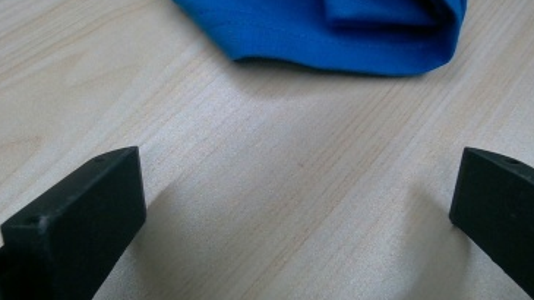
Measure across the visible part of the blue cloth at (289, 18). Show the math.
Actual span ~ 9.4 cm
Edges: (192, 18), (463, 18)
Apparent span = 463 - 192 = 271 px
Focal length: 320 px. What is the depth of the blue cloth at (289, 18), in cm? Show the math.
Distance from the camera = focal length * actual span / apparent span = 320 * 9.4 / 271 = 11.1 cm
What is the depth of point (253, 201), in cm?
9.9
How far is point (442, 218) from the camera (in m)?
0.097
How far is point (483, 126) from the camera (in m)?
0.111
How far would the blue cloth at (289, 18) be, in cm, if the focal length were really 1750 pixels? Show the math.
Distance from the camera = focal length * actual span / apparent span = 1750 * 9.4 / 271 = 60.7 cm
